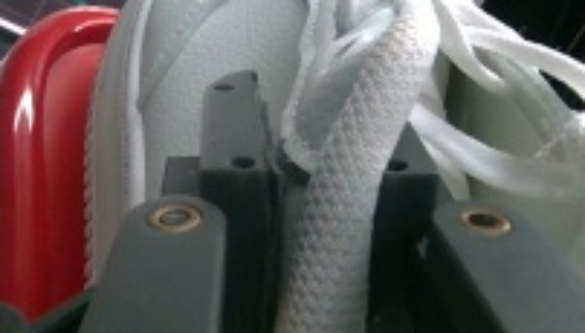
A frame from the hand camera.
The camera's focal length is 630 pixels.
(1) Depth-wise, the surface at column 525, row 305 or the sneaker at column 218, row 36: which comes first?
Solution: the surface at column 525, row 305
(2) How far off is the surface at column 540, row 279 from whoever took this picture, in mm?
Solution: 69 millimeters
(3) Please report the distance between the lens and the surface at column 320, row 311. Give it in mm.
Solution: 86 millimeters
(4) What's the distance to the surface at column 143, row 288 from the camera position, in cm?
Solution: 6.5 centimeters
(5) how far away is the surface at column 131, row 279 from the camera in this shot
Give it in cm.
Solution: 6.6 centimeters
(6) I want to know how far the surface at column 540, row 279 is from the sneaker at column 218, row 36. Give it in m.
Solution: 0.110 meters
